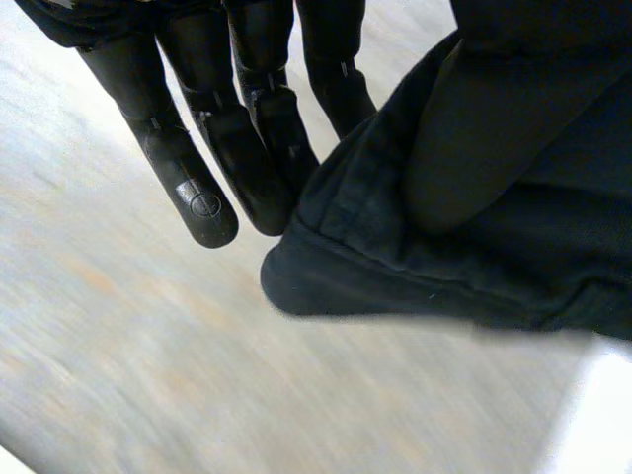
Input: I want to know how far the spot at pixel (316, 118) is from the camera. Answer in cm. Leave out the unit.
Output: 52.7
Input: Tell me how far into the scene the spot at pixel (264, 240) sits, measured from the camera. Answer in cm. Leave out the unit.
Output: 50.2
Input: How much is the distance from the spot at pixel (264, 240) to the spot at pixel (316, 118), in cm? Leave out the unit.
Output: 18.2
